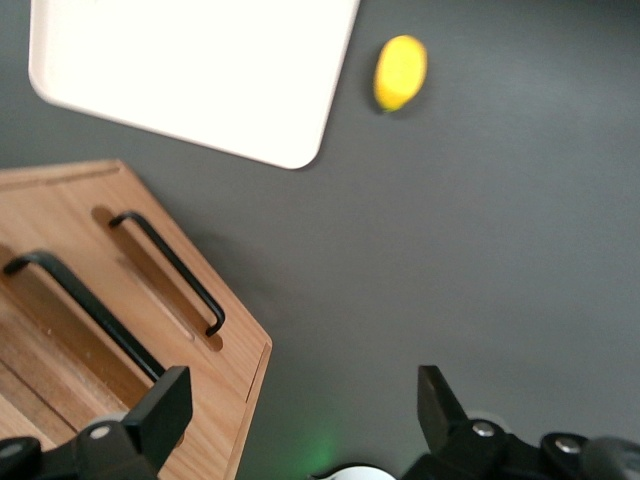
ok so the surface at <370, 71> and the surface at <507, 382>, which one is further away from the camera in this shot the surface at <507, 382>
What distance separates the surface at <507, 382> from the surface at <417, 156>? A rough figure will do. 39 centimeters
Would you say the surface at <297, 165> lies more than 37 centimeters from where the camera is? yep
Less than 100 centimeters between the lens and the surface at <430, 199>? yep
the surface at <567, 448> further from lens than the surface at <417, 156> nope
